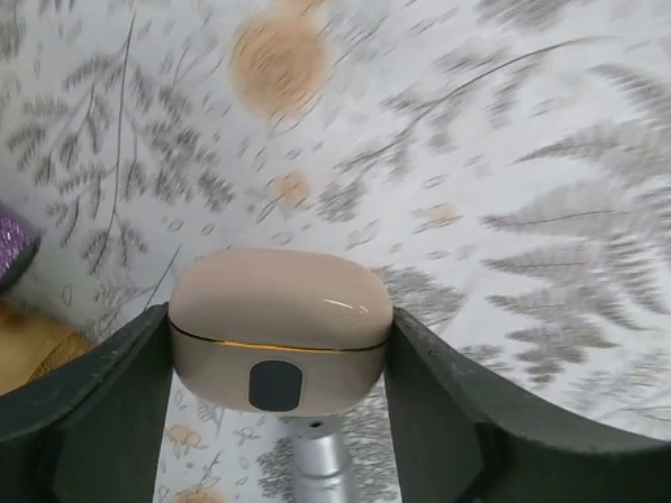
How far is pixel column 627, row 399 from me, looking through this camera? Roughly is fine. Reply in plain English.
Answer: Pixel column 627, row 399 sits 0.27 metres from the camera.
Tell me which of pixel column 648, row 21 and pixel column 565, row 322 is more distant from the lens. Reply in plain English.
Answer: Checking pixel column 648, row 21 against pixel column 565, row 322, the farther from the camera turns out to be pixel column 565, row 322.
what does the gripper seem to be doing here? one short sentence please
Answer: it's holding a small rounded case between its two fingers above a patterned surface.
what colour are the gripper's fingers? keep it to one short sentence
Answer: the gripper's fingers are black.
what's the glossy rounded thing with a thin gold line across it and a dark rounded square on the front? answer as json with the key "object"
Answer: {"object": "earbud charging case"}
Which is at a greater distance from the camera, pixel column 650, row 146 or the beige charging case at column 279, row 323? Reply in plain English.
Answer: Checking pixel column 650, row 146 against the beige charging case at column 279, row 323, the farther from the camera turns out to be pixel column 650, row 146.
